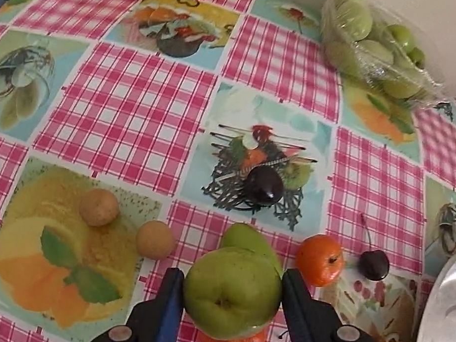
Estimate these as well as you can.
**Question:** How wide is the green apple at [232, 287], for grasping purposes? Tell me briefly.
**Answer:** A gripper closing on the green apple at [232, 287] needs an opening of about 1.4 in.

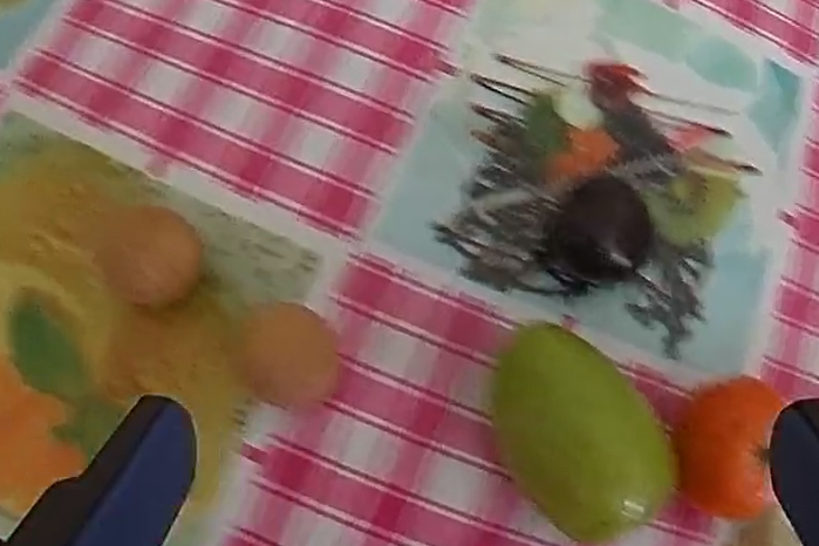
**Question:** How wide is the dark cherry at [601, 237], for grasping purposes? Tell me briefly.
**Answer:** A gripper closing on the dark cherry at [601, 237] needs an opening of about 1.3 in.

